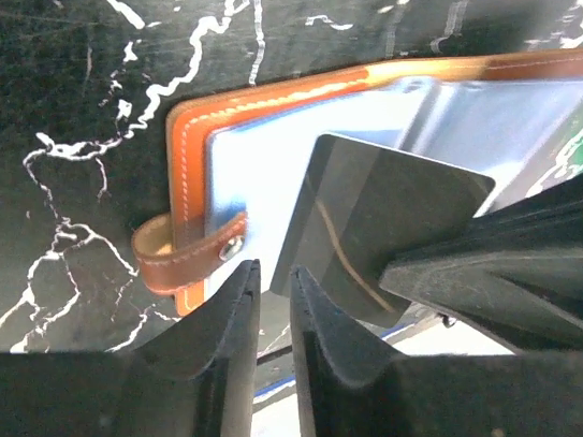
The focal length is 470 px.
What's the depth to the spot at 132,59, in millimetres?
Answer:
93 millimetres
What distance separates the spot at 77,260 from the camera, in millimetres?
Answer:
133 millimetres
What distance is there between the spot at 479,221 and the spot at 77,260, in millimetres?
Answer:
125 millimetres
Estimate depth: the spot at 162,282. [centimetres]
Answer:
13.2 centimetres
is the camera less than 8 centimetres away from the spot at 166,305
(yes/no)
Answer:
no
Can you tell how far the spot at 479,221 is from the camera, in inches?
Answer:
6.0 inches
